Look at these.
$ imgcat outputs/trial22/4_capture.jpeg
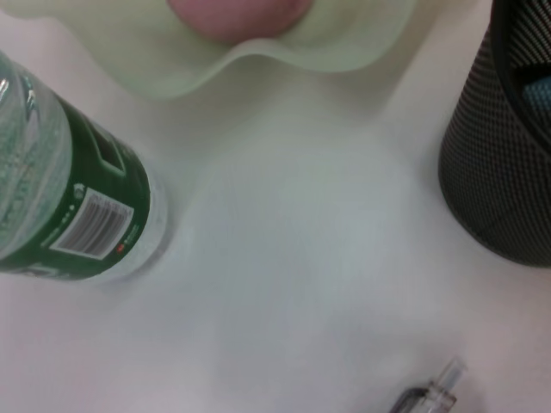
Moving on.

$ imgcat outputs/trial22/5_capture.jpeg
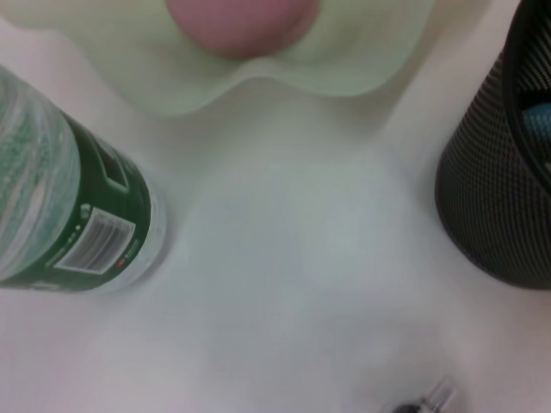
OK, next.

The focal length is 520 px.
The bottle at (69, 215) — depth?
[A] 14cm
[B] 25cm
[A] 14cm

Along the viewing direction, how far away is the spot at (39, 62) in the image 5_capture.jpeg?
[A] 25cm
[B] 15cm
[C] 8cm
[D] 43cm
[A] 25cm

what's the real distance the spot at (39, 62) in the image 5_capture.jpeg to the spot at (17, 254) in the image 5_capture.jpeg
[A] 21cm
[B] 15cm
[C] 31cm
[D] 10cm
[B] 15cm

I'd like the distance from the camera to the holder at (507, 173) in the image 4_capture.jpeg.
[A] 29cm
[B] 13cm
[B] 13cm

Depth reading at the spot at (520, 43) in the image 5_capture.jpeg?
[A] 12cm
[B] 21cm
[A] 12cm

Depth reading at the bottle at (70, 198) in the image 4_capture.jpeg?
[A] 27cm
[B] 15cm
[B] 15cm

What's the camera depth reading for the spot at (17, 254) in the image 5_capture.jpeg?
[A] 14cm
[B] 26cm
[A] 14cm

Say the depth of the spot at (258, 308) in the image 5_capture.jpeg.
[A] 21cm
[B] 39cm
[A] 21cm

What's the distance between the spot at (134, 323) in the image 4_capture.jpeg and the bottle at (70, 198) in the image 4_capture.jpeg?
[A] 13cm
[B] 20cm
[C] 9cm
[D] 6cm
[C] 9cm

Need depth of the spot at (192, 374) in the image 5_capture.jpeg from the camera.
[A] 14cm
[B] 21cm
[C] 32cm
[B] 21cm

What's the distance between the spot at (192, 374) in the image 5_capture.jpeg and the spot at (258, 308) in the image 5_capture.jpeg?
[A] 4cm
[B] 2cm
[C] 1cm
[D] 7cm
[A] 4cm

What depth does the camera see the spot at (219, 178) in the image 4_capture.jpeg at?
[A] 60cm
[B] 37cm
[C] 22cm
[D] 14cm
[C] 22cm

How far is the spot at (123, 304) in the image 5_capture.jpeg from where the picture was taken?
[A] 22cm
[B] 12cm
[A] 22cm

